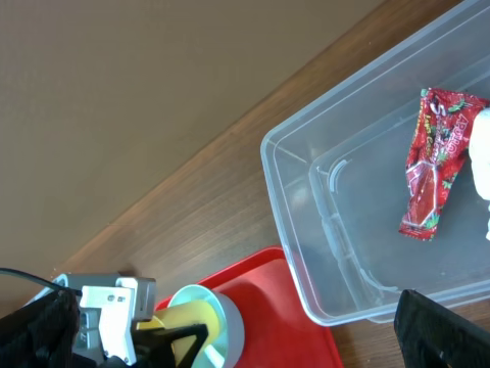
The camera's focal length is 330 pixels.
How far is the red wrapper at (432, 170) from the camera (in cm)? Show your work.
Actual size ≈ 13.4 cm
Endpoints: (412, 237), (457, 92)
Size in the image = sqrt((457 - 412)^2 + (237 - 92)^2) = 152 px
Distance from the camera = focal length * actual size / size in the image = 330 * 13.4 / 152 = 29.1 cm
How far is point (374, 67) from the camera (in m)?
0.272
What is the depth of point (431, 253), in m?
0.300
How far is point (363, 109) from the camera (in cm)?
32.5
